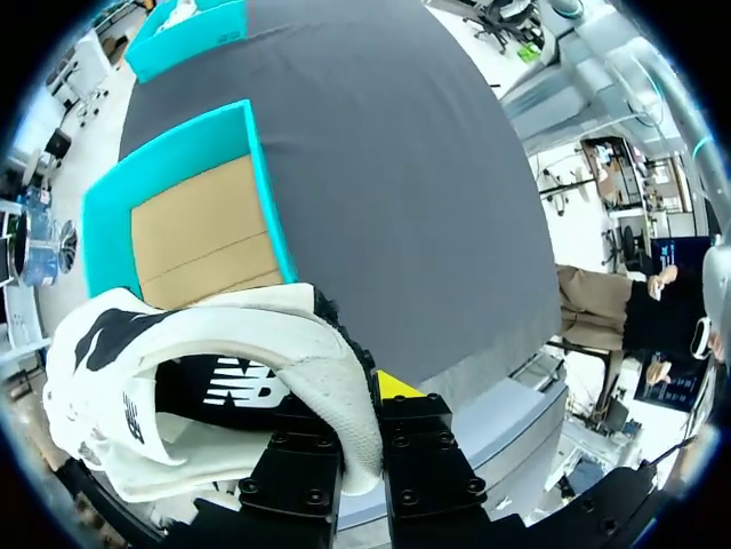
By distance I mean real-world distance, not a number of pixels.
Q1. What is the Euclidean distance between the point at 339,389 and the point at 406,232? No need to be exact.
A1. 363 millimetres.

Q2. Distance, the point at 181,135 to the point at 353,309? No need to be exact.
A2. 372 millimetres.

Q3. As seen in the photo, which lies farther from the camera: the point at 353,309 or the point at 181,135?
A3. The point at 353,309.

